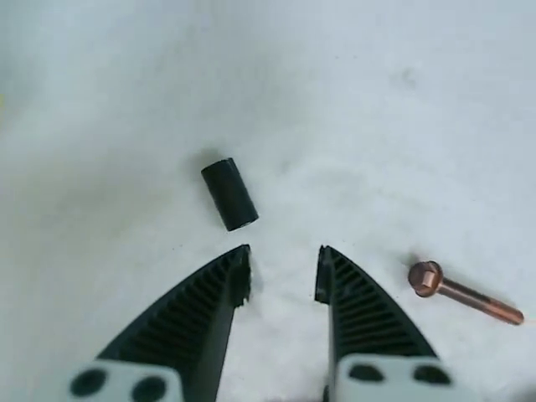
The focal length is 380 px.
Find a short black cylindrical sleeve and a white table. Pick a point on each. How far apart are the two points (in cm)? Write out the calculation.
Short black cylindrical sleeve: pixel (229, 193), depth ≈ 18.1 cm
White table: pixel (377, 100), depth ≈ 20.7 cm
Offset across the image ≈ 9.3 cm
Depth offset = 20.7 - 18.1 = 2.6 cm
Straight-line distance = √(offset across the image² + depth offset²) = √(9.3² + 2.6²) = 9.7 cm
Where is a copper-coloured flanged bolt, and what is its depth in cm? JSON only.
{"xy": [461, 291], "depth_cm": 20.1}
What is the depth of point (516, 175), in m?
0.218
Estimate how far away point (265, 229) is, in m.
0.196
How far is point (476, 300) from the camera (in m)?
0.203
